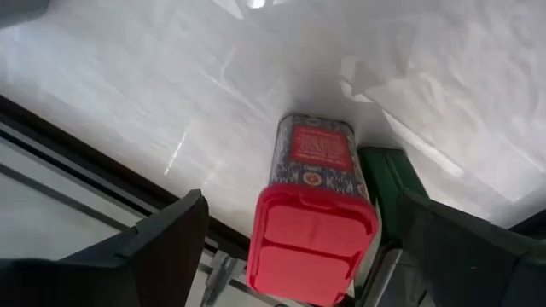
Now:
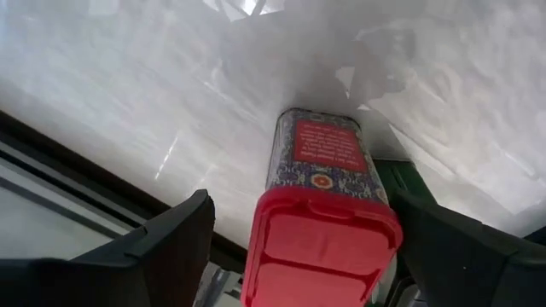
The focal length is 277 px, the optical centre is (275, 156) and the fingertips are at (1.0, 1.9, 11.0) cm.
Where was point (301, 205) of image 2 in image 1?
[294, 199]
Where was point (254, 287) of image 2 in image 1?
[257, 267]
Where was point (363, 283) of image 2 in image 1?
[347, 264]
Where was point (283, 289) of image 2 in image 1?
[282, 267]
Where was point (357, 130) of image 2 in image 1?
[349, 133]
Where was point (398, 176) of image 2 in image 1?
[391, 164]
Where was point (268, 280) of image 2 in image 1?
[268, 261]
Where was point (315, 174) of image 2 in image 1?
[307, 173]
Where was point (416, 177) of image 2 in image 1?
[408, 166]
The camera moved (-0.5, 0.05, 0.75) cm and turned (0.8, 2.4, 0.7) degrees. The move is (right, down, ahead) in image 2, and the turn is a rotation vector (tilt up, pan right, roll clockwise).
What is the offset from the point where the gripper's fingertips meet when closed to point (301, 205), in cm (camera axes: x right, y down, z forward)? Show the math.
Same point in image 1: (294, 199)
Lens distortion: small
Without the rotation = (294, 199) rotated by (-0.8, -2.4, -0.7) degrees = (283, 203)
Parallax in x = 283 - 301 = -18 px
Pixels from centre = 283 - 275 = 8 px
Depth = (focal length * move right - pixels from centre * move ahead) / parallax = (277 * (-0.5) - 8 * 0.75) / (-18) = (-138.5 - 6) / (-18) = -144.5 / (-18) = 8.0 cm
Right of the camera = (x - centre x) * depth / focal length = (301 - 275) * 8.0 / 277 = 0.8 cm
Down from the camera = (y - centre y) * depth / focal length = (205 - 156) * 8.0 / 277 = 1.4 cm
Offset = (right, down, depth) - fingertips = (0.8, 1.4, 8.0) - (1.0, 1.9, 11.0) = (-0.2, -0.5, -3.0) cm
Would the fingertips close on that exact spot? maybe
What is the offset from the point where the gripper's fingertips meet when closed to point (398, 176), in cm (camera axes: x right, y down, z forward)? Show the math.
Same point in image 1: (391, 164)
Lens distortion: small, but the point shifts too little to triangulate reliably
Estimated depth: about 14.5 cm
Right of the camera = (x - centre x) * depth / focal length = (398 - 275) * 14.5 / 277 = 6.4 cm
Down from the camera = (y - centre y) * depth / focal length = (176 - 156) * 14.5 / 277 = 1.0 cm
Offset = (right, down, depth) - fingertips = (6.4, 1.0, 14.5) - (1.0, 1.9, 11.0) = (5.4, -0.9, 3.5) cm
Would the fingertips close on that exact spot? no
